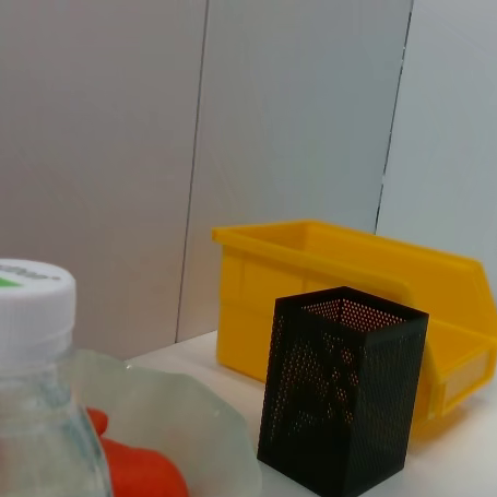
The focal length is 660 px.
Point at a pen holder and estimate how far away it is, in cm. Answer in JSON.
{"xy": [345, 352], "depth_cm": 37.9}
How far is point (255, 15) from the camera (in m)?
0.602
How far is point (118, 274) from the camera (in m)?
0.527
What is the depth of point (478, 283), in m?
0.559
